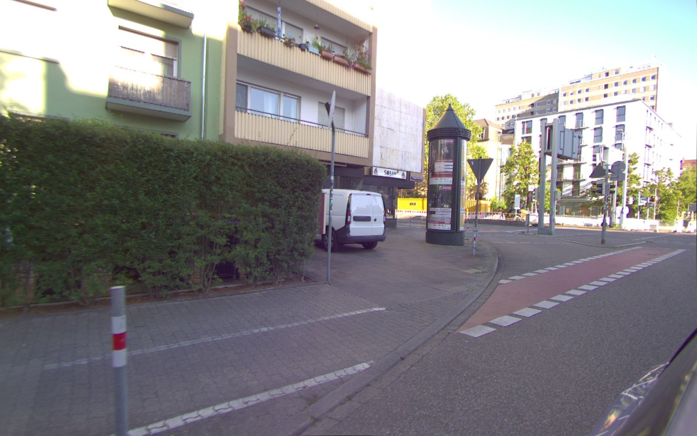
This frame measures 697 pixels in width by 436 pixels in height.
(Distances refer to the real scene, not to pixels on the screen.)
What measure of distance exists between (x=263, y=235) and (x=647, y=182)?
63.7 meters

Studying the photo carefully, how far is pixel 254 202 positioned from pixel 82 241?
2592 mm

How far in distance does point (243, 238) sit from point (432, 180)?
9887mm

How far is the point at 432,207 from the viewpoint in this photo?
1434cm

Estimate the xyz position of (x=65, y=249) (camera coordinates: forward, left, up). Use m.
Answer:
(4.80, 3.70, -0.46)

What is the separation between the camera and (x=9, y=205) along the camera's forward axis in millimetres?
4334

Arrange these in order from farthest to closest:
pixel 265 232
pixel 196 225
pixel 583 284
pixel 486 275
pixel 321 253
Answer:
1. pixel 321 253
2. pixel 486 275
3. pixel 583 284
4. pixel 265 232
5. pixel 196 225

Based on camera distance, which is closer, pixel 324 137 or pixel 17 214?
pixel 17 214

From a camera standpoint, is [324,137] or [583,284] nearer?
[583,284]

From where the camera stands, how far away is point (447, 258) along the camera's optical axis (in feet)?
33.7

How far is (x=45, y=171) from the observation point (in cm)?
456

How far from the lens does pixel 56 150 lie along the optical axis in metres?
4.51

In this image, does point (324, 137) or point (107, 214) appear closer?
point (107, 214)

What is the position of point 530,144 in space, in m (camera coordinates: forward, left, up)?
(56.33, -29.16, 10.42)

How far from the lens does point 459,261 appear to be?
9.98 meters

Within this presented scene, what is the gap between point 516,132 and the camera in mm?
67514

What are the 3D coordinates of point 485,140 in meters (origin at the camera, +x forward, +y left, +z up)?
(67.50, -26.54, 13.31)

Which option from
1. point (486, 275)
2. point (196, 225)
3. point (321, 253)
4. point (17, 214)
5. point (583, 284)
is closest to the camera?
point (17, 214)

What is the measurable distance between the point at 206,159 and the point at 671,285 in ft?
30.4

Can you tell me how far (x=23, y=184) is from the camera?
14.4ft

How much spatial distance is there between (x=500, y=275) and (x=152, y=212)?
7.31 metres

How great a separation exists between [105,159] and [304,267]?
3653 mm

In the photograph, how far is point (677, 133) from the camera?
235 ft
